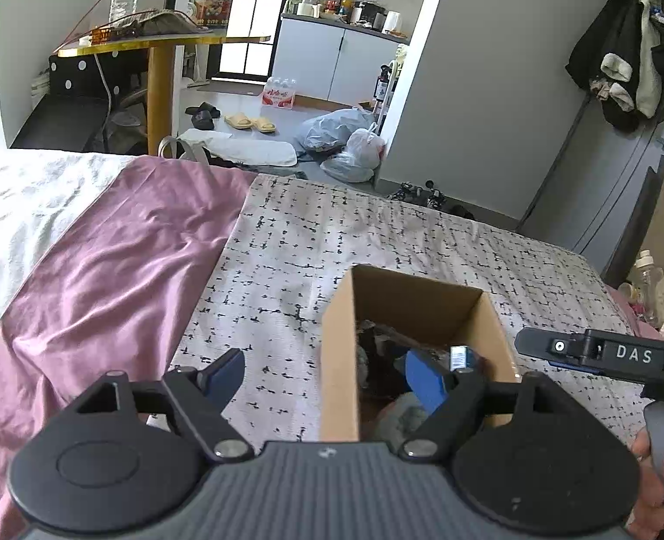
<question>Quick one: depth of the point at (190, 132) (centimetres)?</question>
<answer>164.0 cm.</answer>
<question>Is the point at (412, 99) less than 62 cm out from the lens? Reply YES or NO.</question>
<answer>NO.</answer>
<question>Estimate depth: the tissue pack near (460, 355). [centimetres]</question>
<answer>26.8 cm.</answer>
<question>Is the mauve sheet near (113, 264) nearer to the camera than the gold table near (156, 73), or the other way round?</question>
<answer>The mauve sheet.</answer>
<question>The point at (157, 280) is how far from the camera (centimetres)?</question>
<answer>35.8 cm.</answer>
<question>Tell me how far into the scene the point at (503, 298) sits, measured from the camera. [centimetres]</question>
<answer>47.2 cm.</answer>
<question>How far does the camera sit from the point at (299, 117) (centimetres)?</question>
<answer>211.3 cm.</answer>
<question>distance the tissue pack near (460, 355) and the mauve sheet near (113, 264)
[centimetres]</question>
<answer>41.9 cm.</answer>
